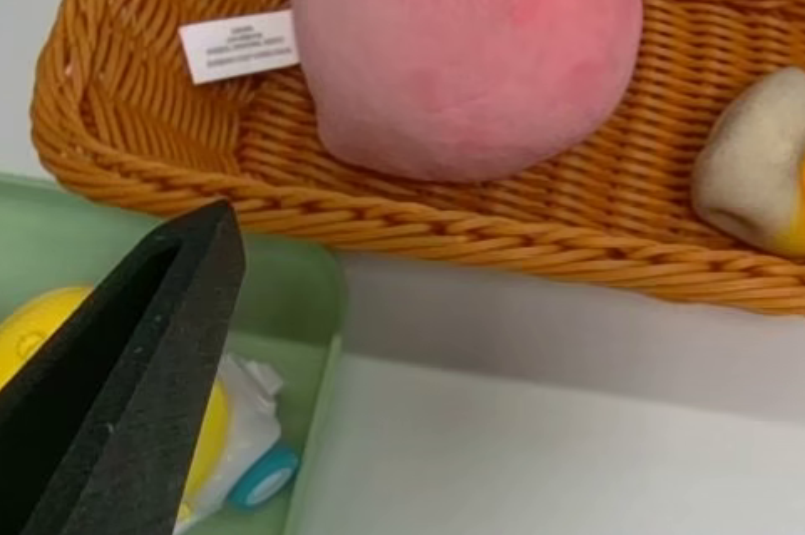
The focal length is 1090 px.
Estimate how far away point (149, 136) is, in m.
0.36
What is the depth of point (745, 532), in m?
0.37
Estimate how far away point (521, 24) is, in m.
0.34
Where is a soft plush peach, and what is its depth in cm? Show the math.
Location: (462, 0)
Edges: (293, 12), (640, 12)
Span in the image = 640 - 293 = 347 px
Real span ~ 11.6 cm
Distance = focal length * real span / span in the image = 1090 * 11.6 / 347 = 36.4 cm
